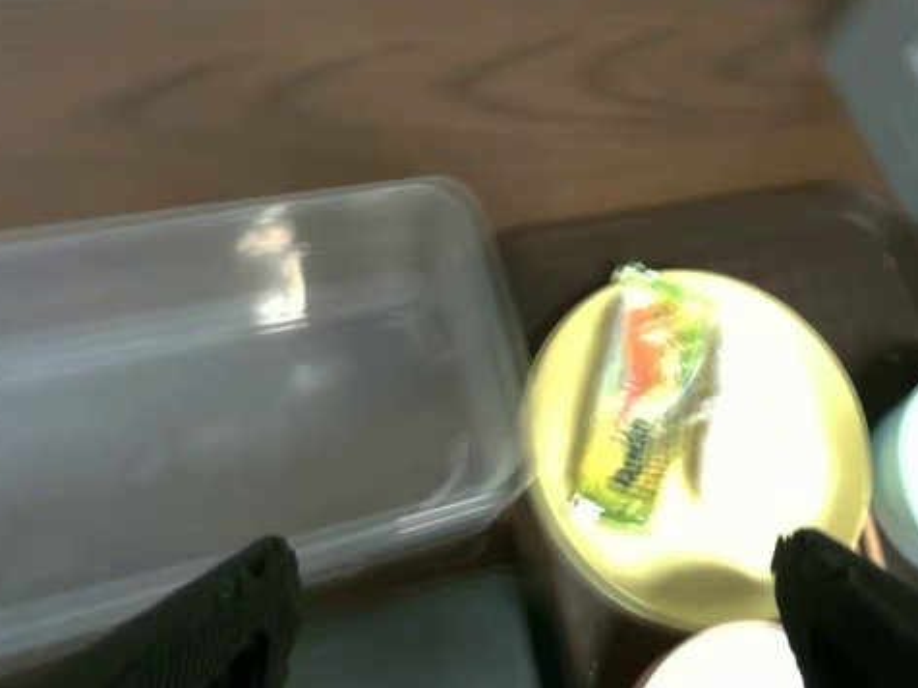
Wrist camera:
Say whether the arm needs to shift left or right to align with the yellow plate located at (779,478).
right

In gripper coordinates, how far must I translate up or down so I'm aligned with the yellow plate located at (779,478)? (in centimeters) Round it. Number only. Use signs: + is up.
-14

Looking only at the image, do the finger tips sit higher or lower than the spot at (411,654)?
higher

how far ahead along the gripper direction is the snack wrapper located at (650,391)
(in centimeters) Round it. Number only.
22

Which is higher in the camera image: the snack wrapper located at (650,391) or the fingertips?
the snack wrapper located at (650,391)

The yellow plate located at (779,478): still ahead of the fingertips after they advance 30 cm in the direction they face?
no

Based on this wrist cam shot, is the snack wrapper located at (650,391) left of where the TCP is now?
no

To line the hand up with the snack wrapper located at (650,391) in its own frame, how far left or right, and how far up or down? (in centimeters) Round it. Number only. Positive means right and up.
[6, -10]

